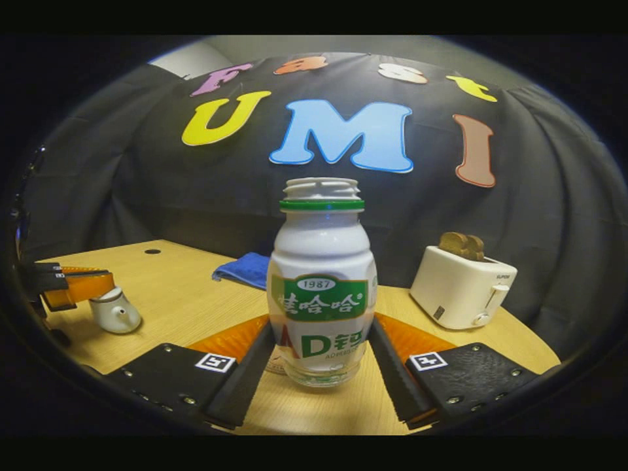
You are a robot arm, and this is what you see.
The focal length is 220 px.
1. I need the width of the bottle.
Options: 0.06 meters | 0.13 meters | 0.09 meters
0.06 meters
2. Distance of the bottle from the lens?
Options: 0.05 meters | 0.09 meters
0.09 meters
